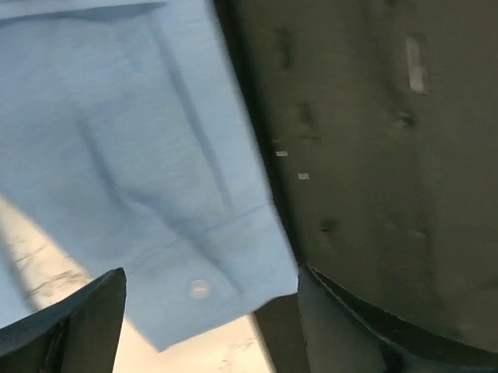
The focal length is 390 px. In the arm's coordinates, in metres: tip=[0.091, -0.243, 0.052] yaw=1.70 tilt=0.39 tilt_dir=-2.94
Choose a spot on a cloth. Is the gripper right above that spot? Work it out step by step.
Cloth: at (92, 104)
Where the gripper would land: (213, 225)
Error right in the image ≈ -0.050 m
Error up in the image ≈ 0.058 m
Image right, in the arm's axes = (cos(yaw), sin(yaw)) = (cos(1.70), sin(1.70)) = (-0.129, 0.992)
Image up, in the arm's axes = (-sin(yaw), cos(yaw)) = (-0.992, -0.129)
Move = error right × image right + error up × image up = -0.050 × (-0.129, 0.992) + 0.058 × (-0.992, -0.129) = (-0.051, -0.057) m
New position = tip + move = (0.091, -0.243) + (-0.051, -0.057) = (0.040, -0.300) m
Distance to move = √((-0.051)² + (-0.057)²) = 0.076 m
Lined up (within 0.02 m)? 0.076 ≥ 0.02, so no
